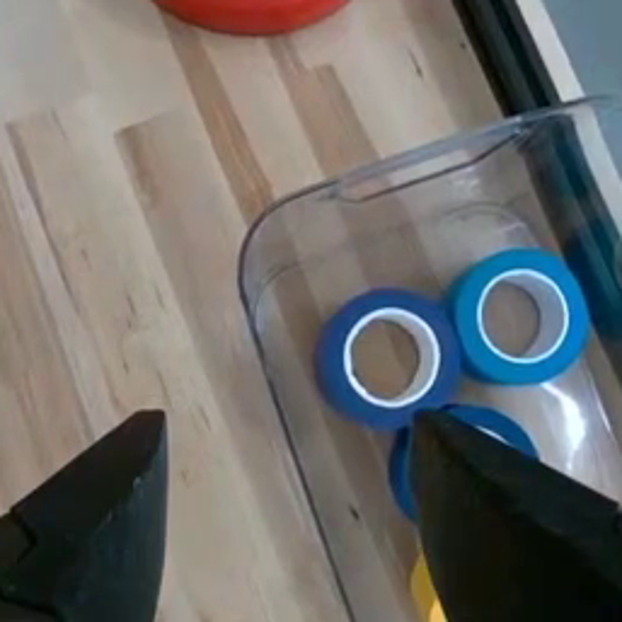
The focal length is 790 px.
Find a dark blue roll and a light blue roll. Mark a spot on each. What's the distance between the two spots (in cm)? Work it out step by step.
Dark blue roll: pixel (386, 306), depth ~ 34.7 cm
Light blue roll: pixel (531, 269), depth ~ 35.2 cm
Gap in the image plane ~ 6.9 cm
Depth gap = 35.2 - 34.7 = 0.5 cm
Straight-line distance = sqrt(gap in the image plane**2 + depth gap**2) = sqrt(6.9**2 + 0.5**2) = 6.9 cm
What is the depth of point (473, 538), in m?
0.085
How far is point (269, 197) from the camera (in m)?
0.379
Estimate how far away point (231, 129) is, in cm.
38.2
